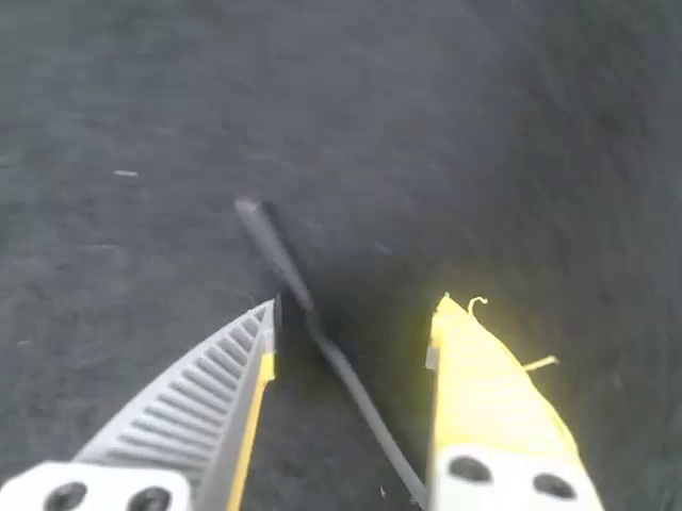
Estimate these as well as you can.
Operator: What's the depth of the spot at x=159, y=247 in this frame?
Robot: approximately 11.6 cm
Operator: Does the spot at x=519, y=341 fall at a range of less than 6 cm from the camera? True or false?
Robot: false
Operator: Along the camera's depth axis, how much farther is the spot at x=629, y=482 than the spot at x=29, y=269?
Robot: approximately 4.9 cm
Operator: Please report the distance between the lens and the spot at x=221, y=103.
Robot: approximately 10.8 cm
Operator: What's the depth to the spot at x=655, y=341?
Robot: approximately 14.5 cm
